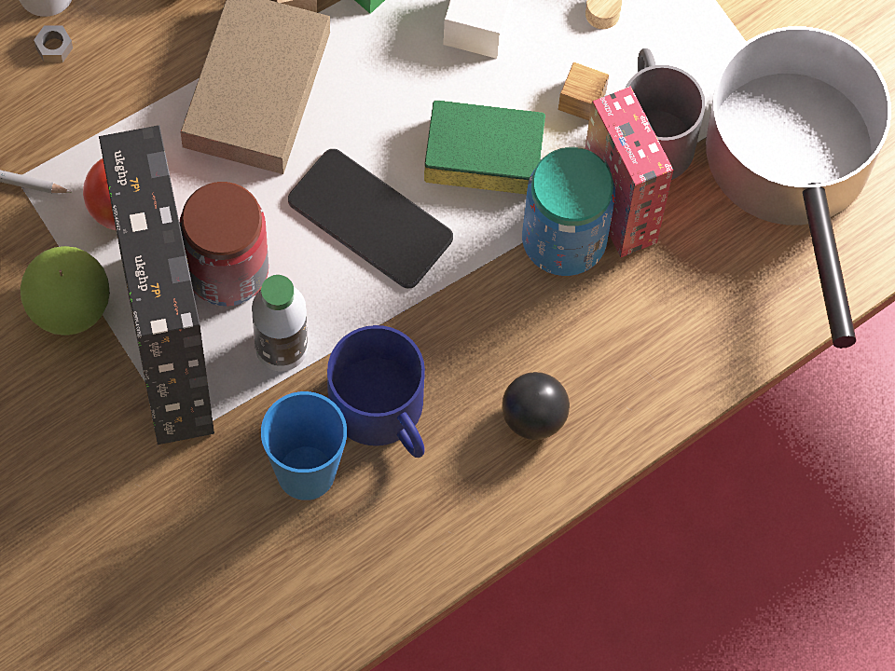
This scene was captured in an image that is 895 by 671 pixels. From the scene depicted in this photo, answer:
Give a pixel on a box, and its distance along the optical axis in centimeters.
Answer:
(158, 283), 270.5 centimeters

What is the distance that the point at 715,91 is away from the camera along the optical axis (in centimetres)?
299.0

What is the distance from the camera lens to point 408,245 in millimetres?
3019

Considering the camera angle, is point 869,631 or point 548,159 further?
point 869,631

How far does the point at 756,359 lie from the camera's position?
299.5cm

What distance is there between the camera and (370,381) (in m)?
2.97

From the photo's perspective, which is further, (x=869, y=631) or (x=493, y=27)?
(x=869, y=631)

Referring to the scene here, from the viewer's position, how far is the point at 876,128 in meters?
3.04

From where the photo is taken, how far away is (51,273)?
9.597ft

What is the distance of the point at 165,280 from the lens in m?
2.71

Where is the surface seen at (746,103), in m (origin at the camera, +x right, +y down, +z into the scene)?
(0.294, -0.228, 3.087)

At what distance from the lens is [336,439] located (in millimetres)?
2888

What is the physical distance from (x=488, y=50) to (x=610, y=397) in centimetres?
37.6

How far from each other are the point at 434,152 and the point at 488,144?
5.2cm

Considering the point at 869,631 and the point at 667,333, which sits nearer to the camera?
the point at 667,333

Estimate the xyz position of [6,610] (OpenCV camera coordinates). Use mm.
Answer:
(-405, 253, 2886)

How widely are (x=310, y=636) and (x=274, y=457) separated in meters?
0.17

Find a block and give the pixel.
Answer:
(582, 89)

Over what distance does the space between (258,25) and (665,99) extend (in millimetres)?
404
